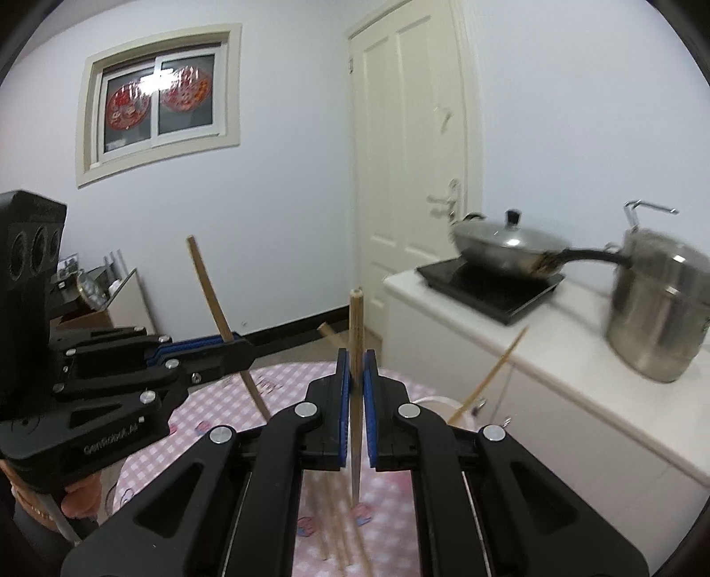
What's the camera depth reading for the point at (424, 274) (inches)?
About 24.9 inches

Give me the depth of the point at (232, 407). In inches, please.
About 15.6 inches

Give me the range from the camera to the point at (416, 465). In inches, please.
About 2.5 inches

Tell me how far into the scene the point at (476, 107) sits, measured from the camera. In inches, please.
About 29.8 inches

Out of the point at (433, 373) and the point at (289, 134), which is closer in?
The point at (433, 373)

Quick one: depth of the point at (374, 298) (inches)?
About 68.4 inches

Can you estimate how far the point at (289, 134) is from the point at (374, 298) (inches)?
About 44.9 inches

